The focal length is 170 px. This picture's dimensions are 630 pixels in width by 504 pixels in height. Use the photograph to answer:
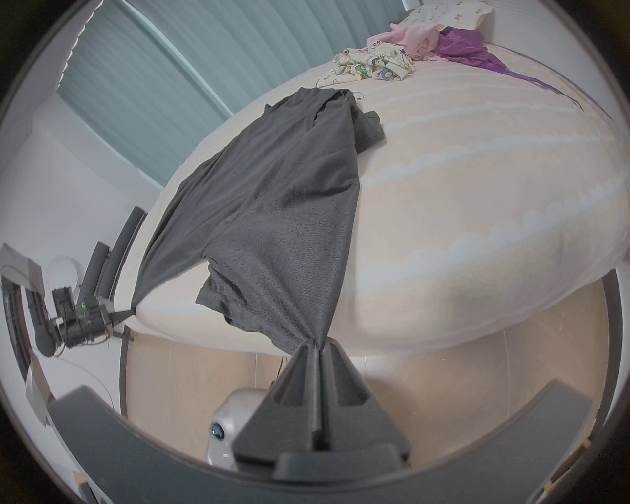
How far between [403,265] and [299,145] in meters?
0.142

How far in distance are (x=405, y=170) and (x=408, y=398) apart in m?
0.519

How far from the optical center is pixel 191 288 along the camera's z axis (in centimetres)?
18.1

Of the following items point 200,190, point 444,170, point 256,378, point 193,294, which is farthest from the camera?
point 256,378

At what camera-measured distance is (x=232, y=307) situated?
4.99 inches

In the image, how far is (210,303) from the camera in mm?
131

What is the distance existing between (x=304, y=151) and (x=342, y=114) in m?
0.050

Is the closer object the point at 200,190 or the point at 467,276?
the point at 467,276

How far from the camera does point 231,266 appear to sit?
137 mm

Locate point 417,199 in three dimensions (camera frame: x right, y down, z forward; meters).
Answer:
(0.071, -0.036, 0.103)

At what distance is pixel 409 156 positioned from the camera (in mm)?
121

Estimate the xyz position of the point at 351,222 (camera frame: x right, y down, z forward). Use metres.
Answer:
(0.025, -0.021, 0.114)

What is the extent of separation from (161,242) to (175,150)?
2.123 m

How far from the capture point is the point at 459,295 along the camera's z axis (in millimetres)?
79

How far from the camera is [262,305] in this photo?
0.115 metres

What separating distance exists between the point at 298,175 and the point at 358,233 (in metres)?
0.072

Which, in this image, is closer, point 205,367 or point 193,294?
point 193,294

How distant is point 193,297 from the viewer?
0.566ft

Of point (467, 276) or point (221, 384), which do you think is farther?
point (221, 384)

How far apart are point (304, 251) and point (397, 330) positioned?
0.261 feet

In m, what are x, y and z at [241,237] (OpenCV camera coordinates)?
(-0.067, -0.014, 0.147)

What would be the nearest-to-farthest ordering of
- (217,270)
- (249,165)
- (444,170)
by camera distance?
(444,170) → (217,270) → (249,165)

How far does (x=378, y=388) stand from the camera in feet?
1.216
